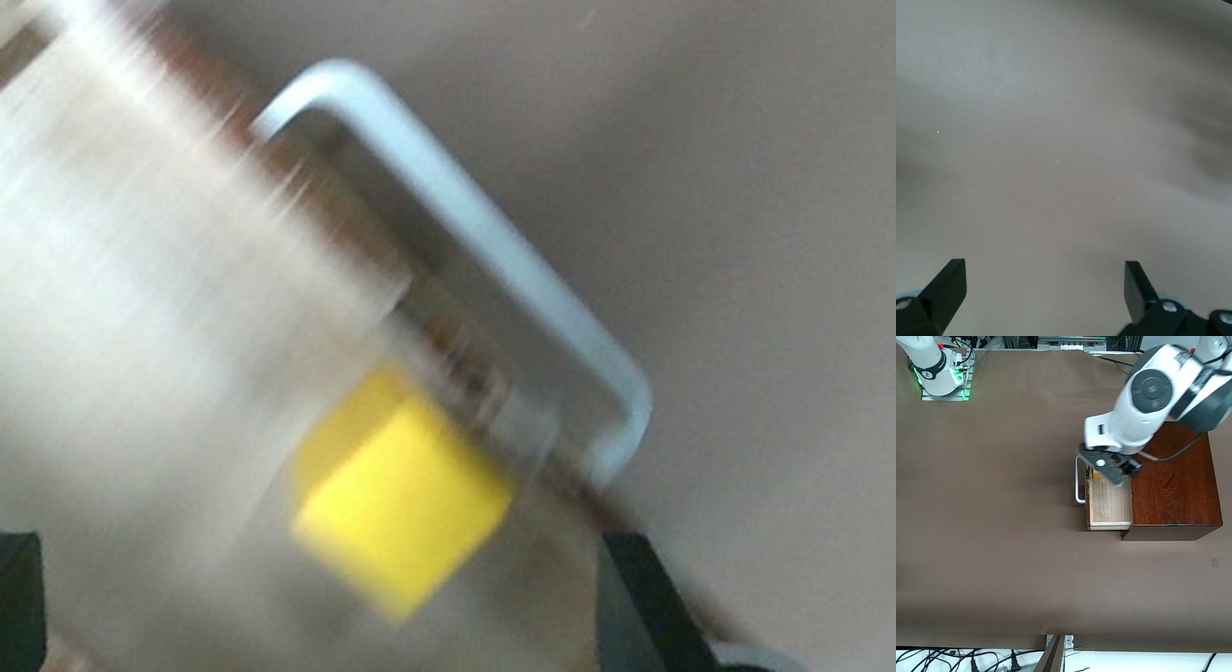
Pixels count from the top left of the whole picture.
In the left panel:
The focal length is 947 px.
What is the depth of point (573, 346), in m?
0.470
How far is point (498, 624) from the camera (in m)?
0.346
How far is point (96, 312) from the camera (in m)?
0.309
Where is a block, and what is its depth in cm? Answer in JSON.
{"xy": [397, 495], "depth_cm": 28.8}
